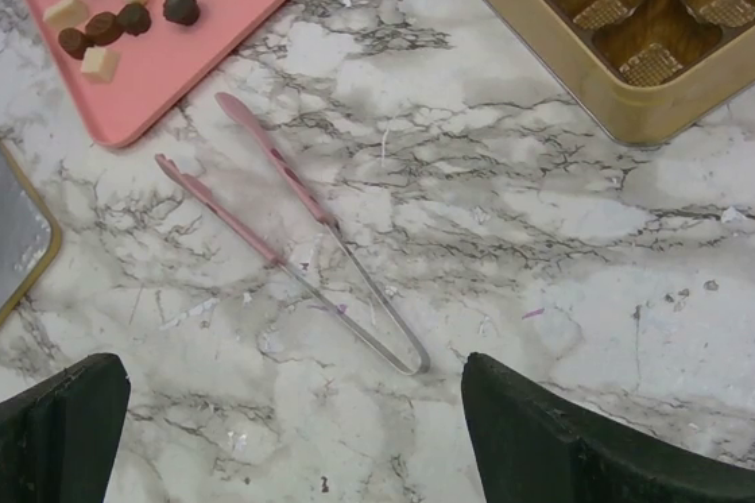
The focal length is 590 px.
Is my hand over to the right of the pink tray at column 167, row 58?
Yep

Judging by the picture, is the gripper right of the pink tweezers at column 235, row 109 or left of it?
Right

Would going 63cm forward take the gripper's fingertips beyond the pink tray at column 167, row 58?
Yep

